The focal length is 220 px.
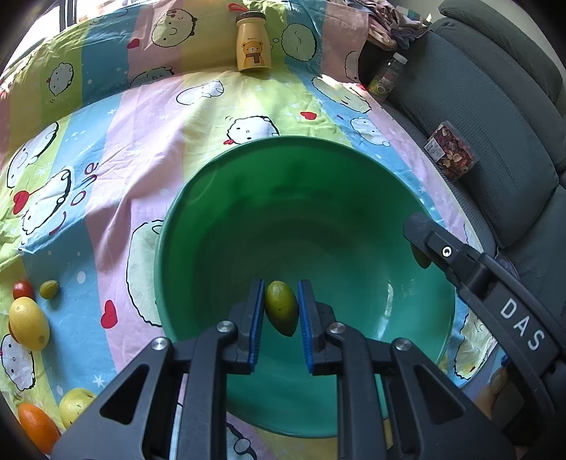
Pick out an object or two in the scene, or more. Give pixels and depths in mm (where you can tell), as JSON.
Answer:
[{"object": "small green fruit", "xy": [281, 309], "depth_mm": 110}, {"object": "red tomato", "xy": [23, 290]}, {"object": "green bowl", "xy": [166, 226], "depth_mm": 106}, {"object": "yellow lemon", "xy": [28, 323]}, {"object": "cloth", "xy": [149, 149], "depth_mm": 205}, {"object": "yellow bear bottle", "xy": [252, 42]}]

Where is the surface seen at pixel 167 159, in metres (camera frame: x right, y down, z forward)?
(-0.119, -0.074, 0.190)

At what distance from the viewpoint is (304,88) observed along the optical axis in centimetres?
36.7

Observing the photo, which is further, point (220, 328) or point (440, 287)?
point (440, 287)

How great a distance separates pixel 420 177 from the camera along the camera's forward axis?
0.341 m

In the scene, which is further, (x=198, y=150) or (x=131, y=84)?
(x=131, y=84)

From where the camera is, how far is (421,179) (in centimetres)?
33.9

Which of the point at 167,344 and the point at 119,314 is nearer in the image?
the point at 167,344

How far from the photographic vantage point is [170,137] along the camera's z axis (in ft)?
0.665

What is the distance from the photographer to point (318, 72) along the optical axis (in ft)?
1.456

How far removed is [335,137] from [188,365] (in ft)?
1.082

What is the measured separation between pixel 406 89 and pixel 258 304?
2.182 feet

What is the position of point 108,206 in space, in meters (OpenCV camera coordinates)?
(-0.160, -0.023, 0.149)

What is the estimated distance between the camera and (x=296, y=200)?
21.3 centimetres

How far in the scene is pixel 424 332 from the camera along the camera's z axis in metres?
0.128

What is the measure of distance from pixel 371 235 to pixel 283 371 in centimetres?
15.1

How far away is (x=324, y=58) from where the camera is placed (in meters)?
0.432

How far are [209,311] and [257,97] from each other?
0.315 meters
